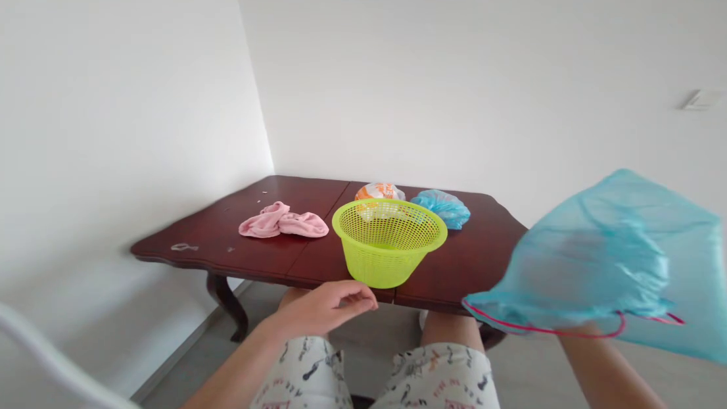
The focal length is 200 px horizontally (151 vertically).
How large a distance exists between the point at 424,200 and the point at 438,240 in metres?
0.370

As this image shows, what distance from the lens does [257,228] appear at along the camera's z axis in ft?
2.283

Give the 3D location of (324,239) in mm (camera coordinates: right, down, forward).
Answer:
(-132, 158, 699)

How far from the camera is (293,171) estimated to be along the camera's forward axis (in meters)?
1.303

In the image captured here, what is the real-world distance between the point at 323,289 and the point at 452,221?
0.609 meters

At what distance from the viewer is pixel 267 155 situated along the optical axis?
1206mm

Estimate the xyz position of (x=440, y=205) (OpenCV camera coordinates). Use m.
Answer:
(0.295, 0.003, 0.794)

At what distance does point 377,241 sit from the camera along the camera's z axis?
0.412 meters

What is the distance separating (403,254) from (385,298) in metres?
0.232

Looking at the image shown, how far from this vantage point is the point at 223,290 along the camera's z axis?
0.796m

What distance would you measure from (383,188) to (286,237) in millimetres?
438

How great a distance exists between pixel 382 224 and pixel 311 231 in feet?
1.112

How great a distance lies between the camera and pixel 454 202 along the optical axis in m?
0.811

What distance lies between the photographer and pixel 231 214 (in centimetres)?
85.5

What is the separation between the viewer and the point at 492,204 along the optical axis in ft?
3.464

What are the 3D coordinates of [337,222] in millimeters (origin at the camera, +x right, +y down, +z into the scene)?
(-59, 53, 457)

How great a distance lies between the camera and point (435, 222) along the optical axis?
48.2cm
